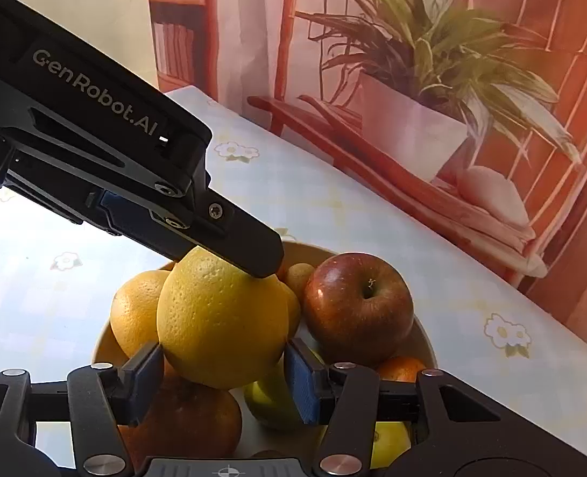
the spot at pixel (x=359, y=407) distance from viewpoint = 0.08 m.
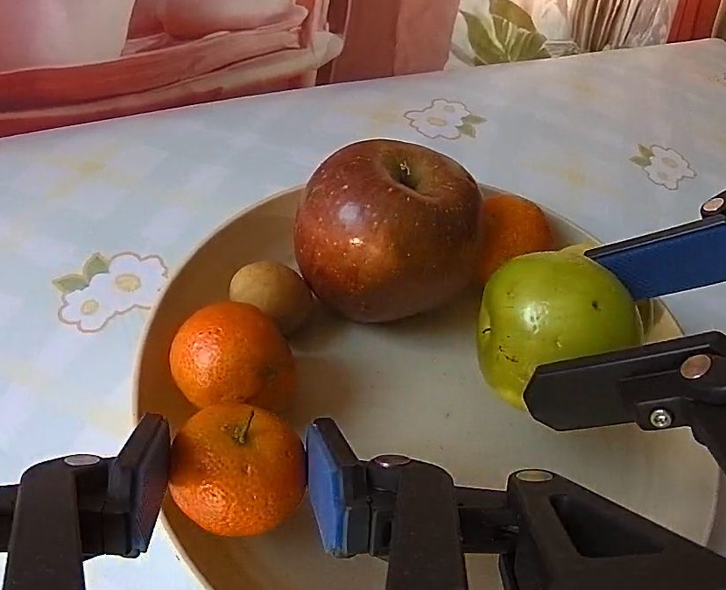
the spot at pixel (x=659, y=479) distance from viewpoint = 0.20 m.
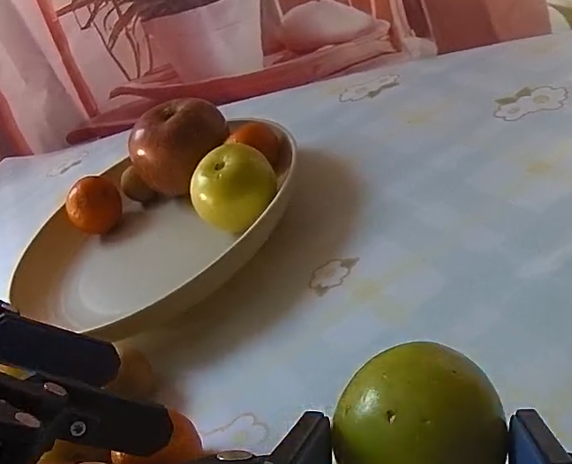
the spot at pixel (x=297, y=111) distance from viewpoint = 0.49 m.
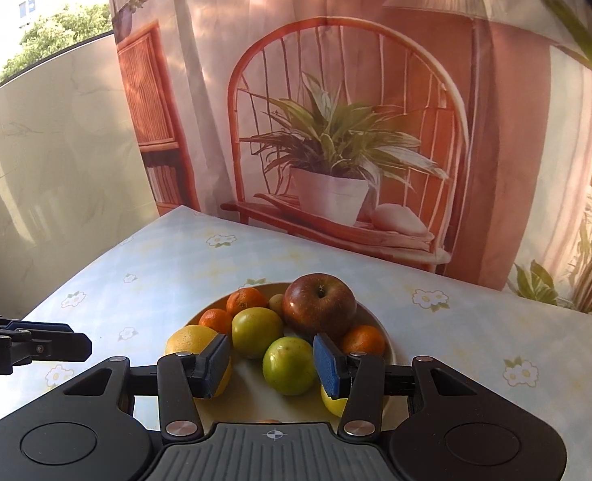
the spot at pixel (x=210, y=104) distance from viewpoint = 0.51 m.
